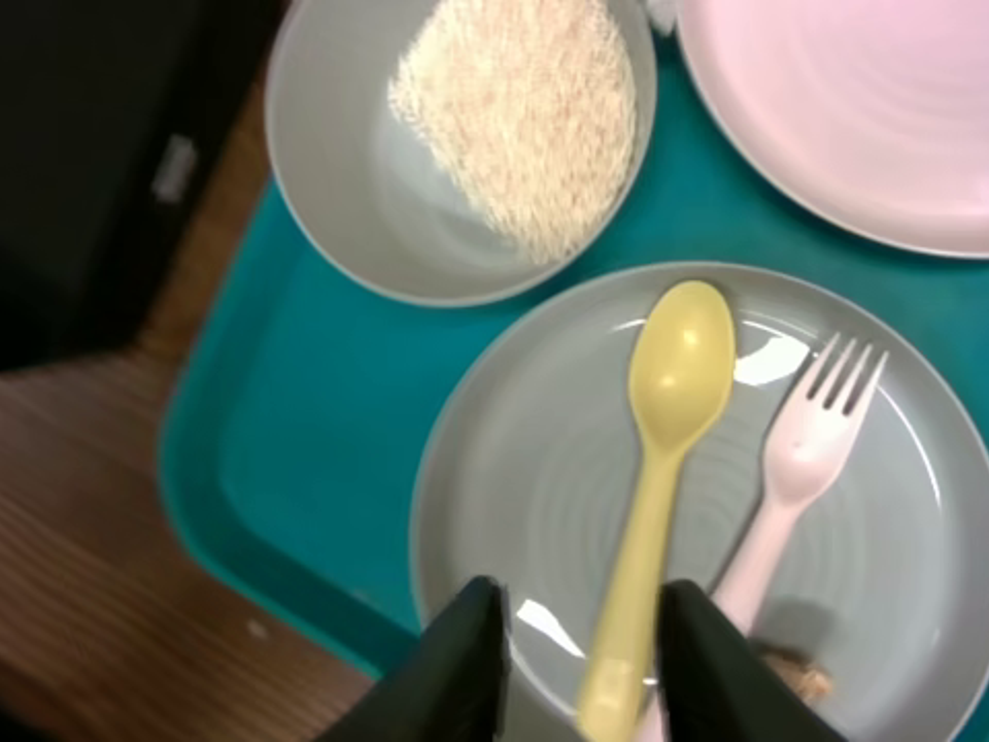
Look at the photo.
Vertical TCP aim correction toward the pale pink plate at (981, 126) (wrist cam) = up
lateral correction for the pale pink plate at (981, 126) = right
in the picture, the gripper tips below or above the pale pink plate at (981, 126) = below
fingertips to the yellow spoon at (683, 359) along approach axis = 13cm
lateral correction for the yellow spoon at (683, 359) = right
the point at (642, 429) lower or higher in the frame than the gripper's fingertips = higher
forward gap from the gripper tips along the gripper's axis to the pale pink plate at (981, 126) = 15cm
